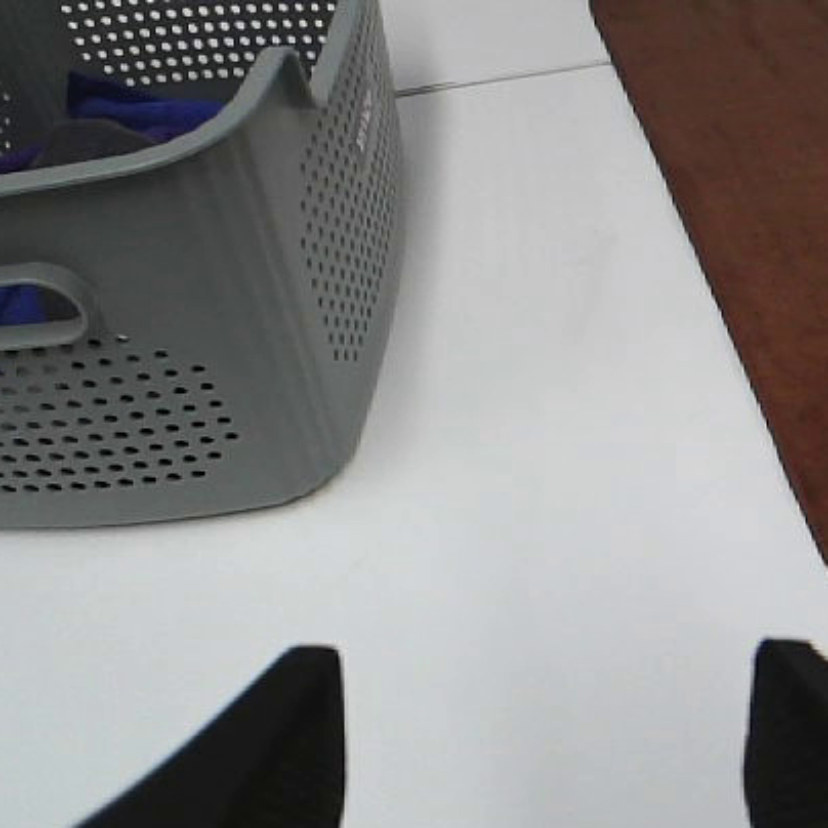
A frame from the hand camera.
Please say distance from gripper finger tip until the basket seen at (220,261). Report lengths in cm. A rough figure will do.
Approximately 28 centimeters.
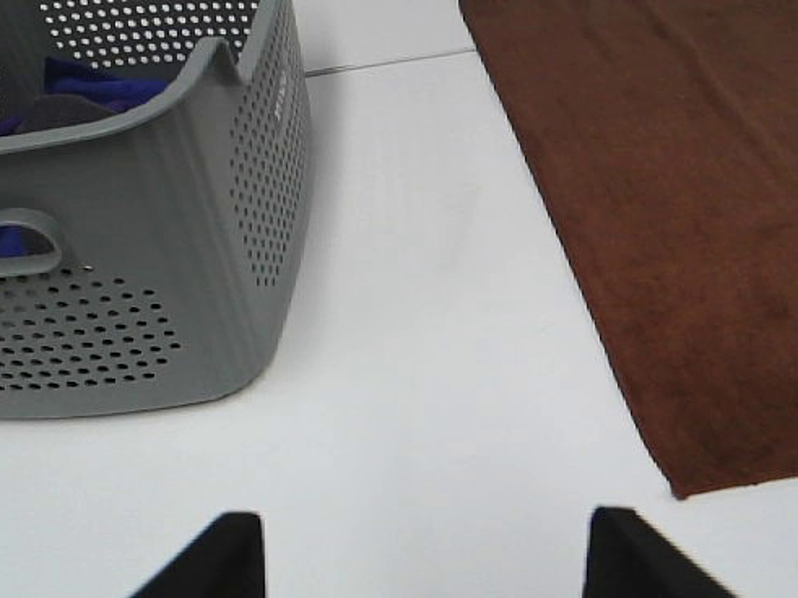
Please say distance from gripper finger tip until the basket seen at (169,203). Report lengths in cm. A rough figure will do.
Approximately 28 centimeters.
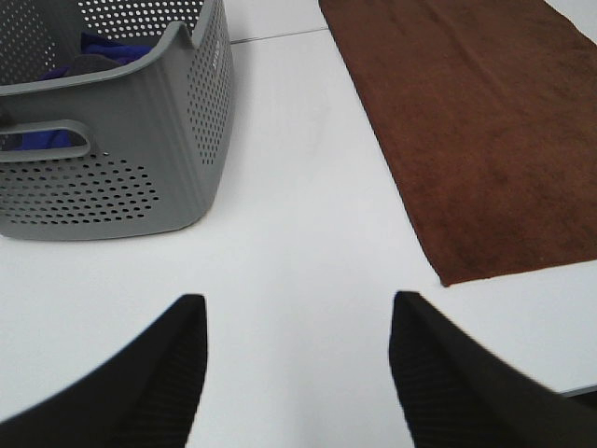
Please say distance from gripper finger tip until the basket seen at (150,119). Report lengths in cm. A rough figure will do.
Approximately 28 centimeters.
